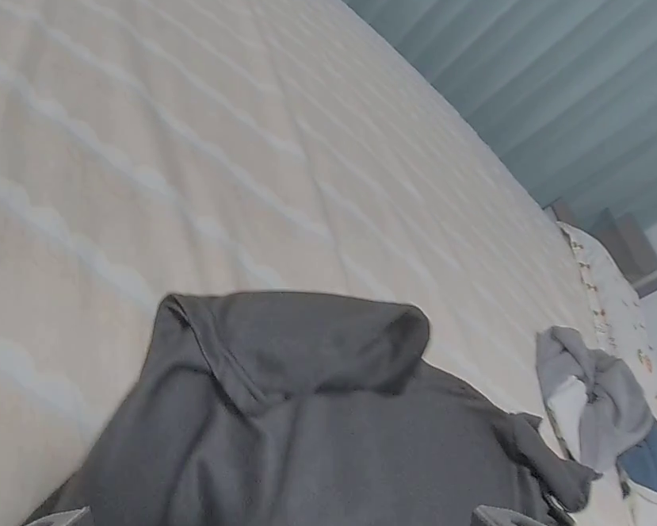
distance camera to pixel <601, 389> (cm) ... 54
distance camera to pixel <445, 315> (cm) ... 44
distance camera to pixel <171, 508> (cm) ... 16
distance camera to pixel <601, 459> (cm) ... 47
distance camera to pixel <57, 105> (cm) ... 24
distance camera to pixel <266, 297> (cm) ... 24
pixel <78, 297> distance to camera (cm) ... 19
